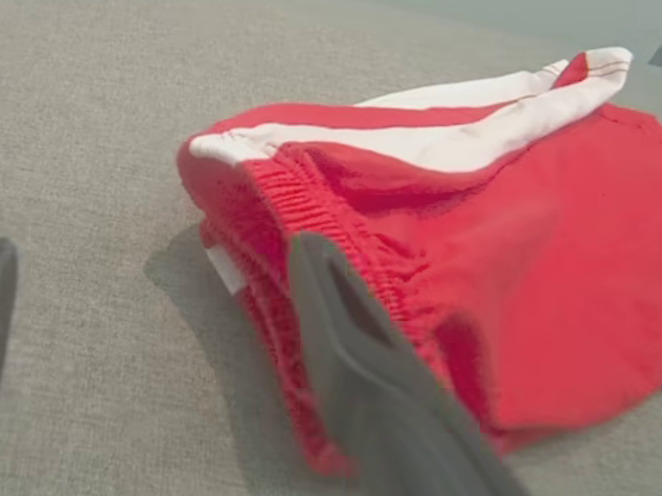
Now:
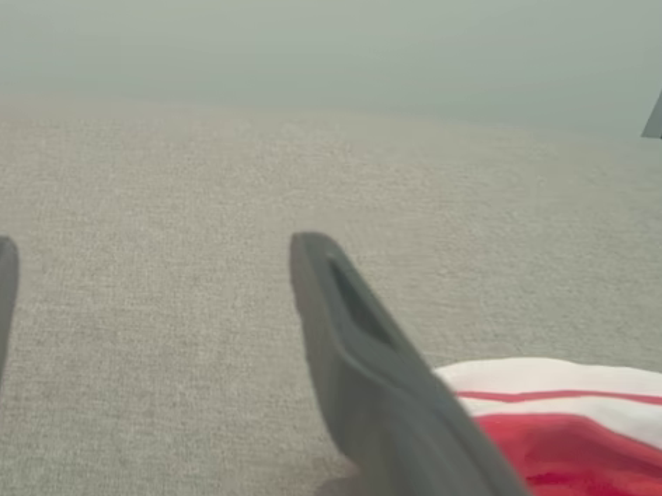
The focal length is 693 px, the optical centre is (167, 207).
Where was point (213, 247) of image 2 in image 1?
[161, 135]
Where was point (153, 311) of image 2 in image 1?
[75, 205]
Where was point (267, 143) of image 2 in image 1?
[243, 21]
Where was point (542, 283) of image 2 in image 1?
hidden
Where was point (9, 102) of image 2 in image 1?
out of view
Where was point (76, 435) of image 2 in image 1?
out of view
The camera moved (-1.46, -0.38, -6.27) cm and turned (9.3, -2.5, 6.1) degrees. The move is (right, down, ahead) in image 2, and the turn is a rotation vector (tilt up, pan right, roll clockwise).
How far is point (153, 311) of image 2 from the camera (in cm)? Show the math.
In image 1: (75, 205)
Lens distortion: small
Corrected for the turn = (75, 205) rotated by (-9.3, 2.5, -6.1) degrees = (111, 326)
Shift in x = 111 - 153 = -42 px
Pixels from centre = 111 - 167 = -56 px
Depth = (focal length * move right - pixels from centre * move ahead) / shift = (693 * (-1.46) - (-56) * (-6.27)) / (-42) = (-1011.78 - 351.12) / (-42) = -1362.9 / (-42) = 32.5 cm
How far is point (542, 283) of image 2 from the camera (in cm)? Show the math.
In image 1: hidden, so can't triangulate
Depth by eye: about 35.6 cm
